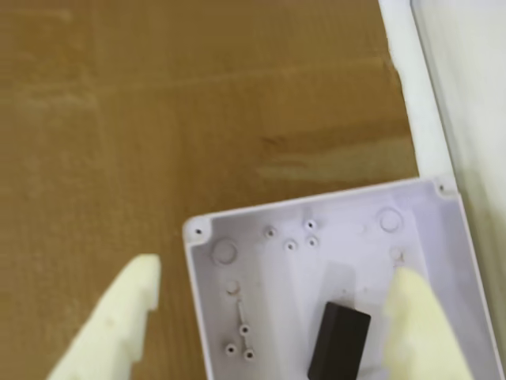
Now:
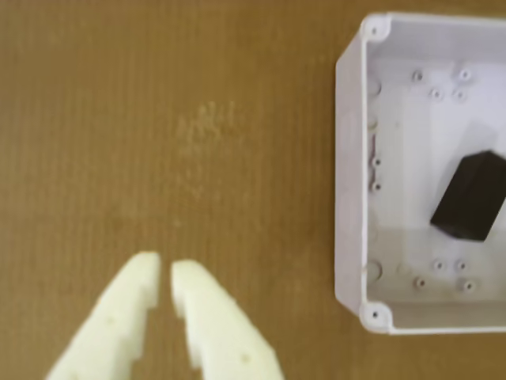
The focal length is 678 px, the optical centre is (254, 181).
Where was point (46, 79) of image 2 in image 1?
out of view
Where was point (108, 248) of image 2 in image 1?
out of view
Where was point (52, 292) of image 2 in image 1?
out of view
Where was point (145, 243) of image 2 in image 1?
out of view
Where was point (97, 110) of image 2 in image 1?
out of view
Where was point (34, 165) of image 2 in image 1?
out of view
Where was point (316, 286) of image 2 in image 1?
out of view
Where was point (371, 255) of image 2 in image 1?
out of view
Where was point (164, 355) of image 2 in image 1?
out of view
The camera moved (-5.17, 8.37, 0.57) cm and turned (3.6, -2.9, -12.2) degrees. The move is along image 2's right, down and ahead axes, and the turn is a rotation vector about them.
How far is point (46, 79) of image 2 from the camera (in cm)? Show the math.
Same point in image 1: out of view, so can't triangulate
Estimated depth ≈ 26.4 cm
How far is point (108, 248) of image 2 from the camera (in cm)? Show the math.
Same point in image 1: out of view, so can't triangulate
Estimated depth ≈ 25.9 cm
